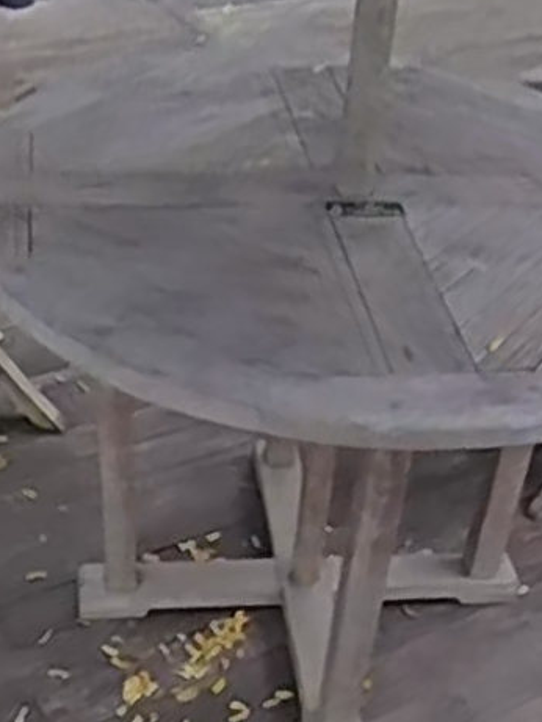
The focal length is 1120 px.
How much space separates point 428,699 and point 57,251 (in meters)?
0.94

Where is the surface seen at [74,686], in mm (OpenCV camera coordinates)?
(-305, 505, 1698)

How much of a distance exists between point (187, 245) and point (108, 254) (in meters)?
0.09

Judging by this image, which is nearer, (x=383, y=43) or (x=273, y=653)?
(x=383, y=43)

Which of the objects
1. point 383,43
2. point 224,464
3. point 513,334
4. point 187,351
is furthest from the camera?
point 224,464

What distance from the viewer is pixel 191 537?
209.8cm

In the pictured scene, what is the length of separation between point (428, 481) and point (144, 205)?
2.813 feet

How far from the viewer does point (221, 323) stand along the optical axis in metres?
1.19

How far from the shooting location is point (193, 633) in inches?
71.46

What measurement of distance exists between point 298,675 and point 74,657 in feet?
1.17

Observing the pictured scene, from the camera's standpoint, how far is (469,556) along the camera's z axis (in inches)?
78.79

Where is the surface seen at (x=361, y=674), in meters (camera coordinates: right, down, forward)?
(0.143, 0.495, 1.736)

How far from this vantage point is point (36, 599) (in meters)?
1.84

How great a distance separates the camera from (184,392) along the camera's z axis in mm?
1143

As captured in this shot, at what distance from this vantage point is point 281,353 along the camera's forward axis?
1.18m

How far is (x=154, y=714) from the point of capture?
66.19 inches

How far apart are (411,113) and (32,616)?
3.227 ft

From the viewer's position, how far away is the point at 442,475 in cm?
199.8

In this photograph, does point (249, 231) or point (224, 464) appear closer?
point (249, 231)

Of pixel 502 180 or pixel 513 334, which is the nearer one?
pixel 513 334

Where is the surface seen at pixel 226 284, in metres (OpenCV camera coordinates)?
(-0.048, -0.081, 1.231)

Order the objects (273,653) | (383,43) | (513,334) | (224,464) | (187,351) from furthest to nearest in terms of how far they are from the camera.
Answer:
1. (224,464)
2. (273,653)
3. (383,43)
4. (513,334)
5. (187,351)

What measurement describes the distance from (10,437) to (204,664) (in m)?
0.68
